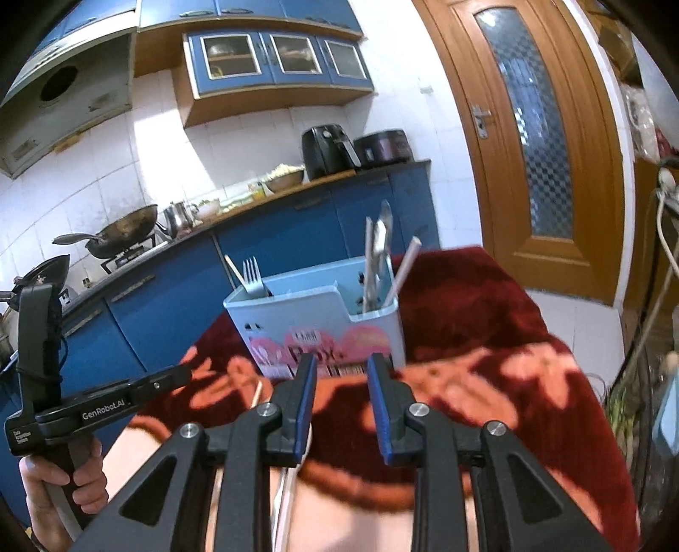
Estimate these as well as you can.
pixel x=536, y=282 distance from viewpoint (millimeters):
1163
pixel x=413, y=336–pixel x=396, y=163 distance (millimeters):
1247
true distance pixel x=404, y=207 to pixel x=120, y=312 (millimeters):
1282
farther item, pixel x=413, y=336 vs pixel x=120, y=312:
pixel x=120, y=312
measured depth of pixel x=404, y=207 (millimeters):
1254
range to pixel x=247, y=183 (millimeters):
1188
